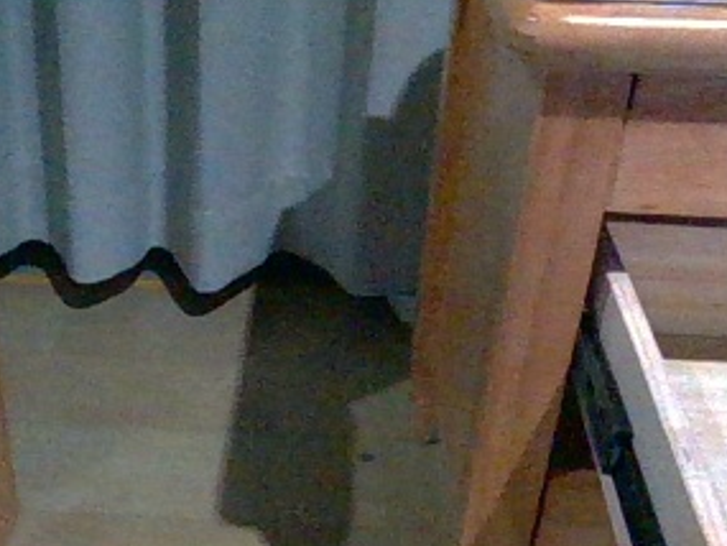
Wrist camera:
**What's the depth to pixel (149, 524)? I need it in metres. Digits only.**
0.836

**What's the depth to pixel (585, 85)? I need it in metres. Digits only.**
0.425

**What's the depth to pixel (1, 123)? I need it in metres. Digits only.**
1.058

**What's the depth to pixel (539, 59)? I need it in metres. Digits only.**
0.412

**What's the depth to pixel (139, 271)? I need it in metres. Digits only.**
1.249

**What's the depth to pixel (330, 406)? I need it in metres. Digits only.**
1.010

